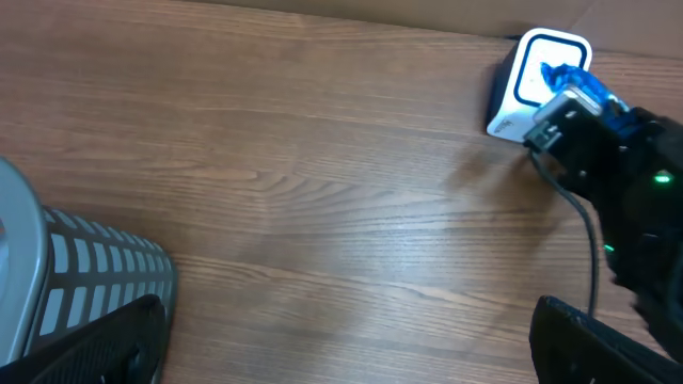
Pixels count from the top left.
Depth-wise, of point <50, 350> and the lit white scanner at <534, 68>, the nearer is point <50, 350>.
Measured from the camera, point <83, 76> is 502 millimeters away.
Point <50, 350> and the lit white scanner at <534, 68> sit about 494 millimeters from each other.
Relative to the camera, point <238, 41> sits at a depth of 513 millimeters.
